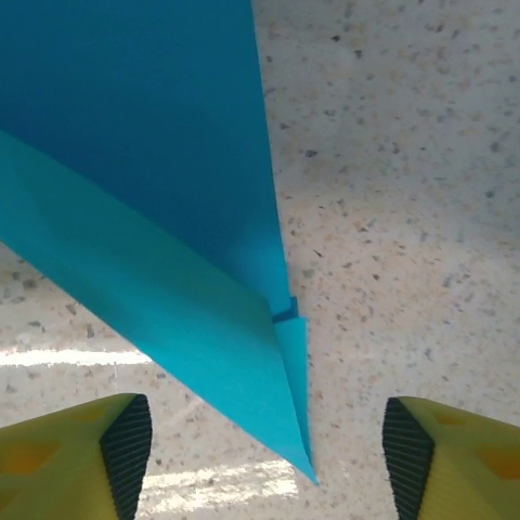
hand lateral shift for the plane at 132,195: Left: 0.033 m
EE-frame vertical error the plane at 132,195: Up: 0.040 m
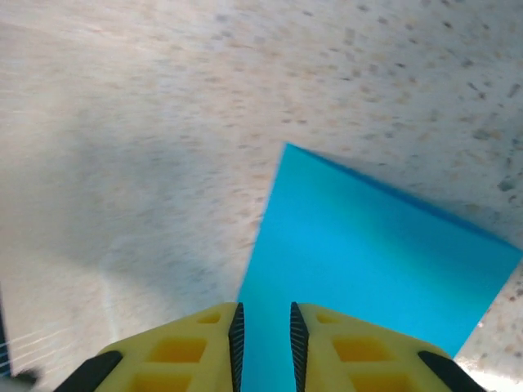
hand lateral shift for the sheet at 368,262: Right: 0.041 m
